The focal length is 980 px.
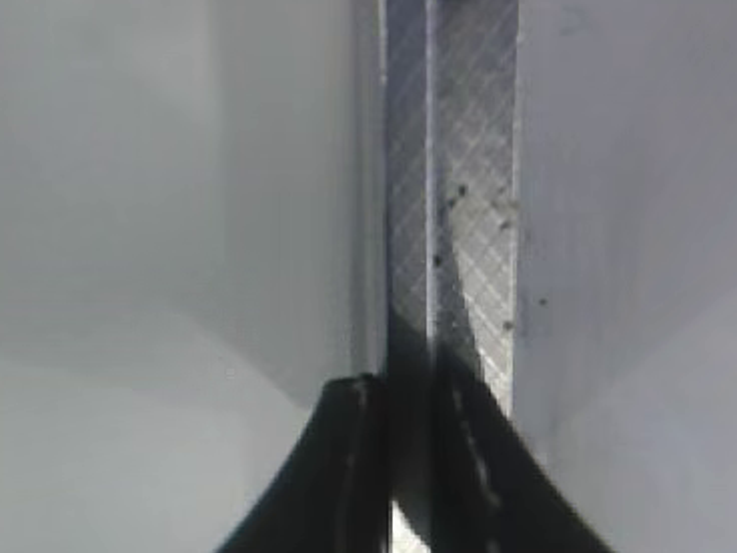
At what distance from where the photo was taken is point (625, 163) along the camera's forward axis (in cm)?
13.6

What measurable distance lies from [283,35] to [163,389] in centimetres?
5.0

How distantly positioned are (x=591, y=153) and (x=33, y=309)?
0.250 feet

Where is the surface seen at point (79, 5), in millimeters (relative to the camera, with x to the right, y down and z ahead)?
(-33, -31, 112)

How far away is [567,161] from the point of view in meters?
0.13

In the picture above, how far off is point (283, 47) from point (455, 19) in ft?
0.07

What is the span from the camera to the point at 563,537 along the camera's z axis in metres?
0.09

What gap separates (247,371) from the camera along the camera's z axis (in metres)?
0.14

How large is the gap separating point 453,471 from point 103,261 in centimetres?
5.4

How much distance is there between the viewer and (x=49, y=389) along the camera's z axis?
0.13 metres

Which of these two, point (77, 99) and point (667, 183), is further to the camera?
point (667, 183)

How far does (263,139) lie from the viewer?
4.83 inches

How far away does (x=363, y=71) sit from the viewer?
4.93 inches

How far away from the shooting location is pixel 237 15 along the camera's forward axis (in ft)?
0.38

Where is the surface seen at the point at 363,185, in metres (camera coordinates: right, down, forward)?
(-0.001, -0.012, 0.131)

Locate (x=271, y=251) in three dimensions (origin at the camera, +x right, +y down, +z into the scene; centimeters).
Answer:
(-1.3, -0.3, 12.9)

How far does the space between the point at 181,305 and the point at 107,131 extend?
2.5cm

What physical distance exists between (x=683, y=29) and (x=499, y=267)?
0.04m

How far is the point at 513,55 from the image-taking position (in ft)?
0.41
